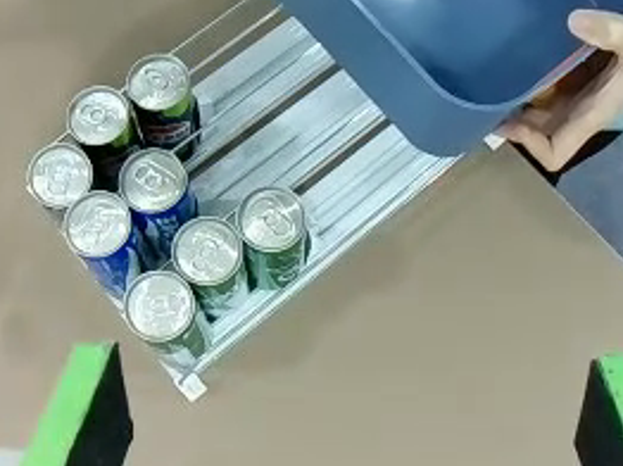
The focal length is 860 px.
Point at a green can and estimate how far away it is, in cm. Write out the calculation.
Pixel: (272, 217)
Opposite edges: (244, 244), (307, 231)
Size in pixels = sqrt((307 - 244)^2 + (244 - 231)^2) = 64 px
Physical size: about 4.7 cm
Depth = focal length * physical size / size in pixels = 860 * 4.7 / 64 = 63.2 cm
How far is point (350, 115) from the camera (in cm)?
80.8
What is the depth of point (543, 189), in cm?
78.8
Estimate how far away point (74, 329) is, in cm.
71.6
